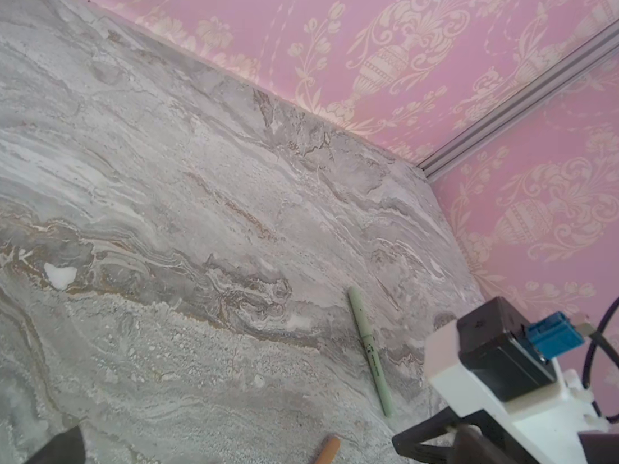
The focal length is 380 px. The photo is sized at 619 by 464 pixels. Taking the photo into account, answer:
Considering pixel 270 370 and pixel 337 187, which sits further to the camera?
pixel 337 187

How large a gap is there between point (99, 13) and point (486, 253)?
791 millimetres

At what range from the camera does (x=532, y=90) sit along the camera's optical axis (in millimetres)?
797

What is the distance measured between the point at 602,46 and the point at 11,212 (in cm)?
91.9

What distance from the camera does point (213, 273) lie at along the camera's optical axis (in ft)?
1.13

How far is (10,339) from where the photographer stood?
21.2cm

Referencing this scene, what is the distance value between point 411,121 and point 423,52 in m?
0.15

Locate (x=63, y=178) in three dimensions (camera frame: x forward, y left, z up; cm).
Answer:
(28.4, 19.9, 4.0)

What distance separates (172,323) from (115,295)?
4.8 centimetres

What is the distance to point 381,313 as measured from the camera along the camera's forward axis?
0.50 m

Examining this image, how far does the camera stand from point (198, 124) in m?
0.43

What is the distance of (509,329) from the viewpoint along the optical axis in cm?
18.0

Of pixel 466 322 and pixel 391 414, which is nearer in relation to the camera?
pixel 466 322

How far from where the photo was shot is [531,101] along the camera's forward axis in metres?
0.80

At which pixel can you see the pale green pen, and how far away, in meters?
[370,351], 0.437 meters

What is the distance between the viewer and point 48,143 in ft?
0.95

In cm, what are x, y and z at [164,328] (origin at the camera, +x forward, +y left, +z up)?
(28.6, 11.5, -7.1)
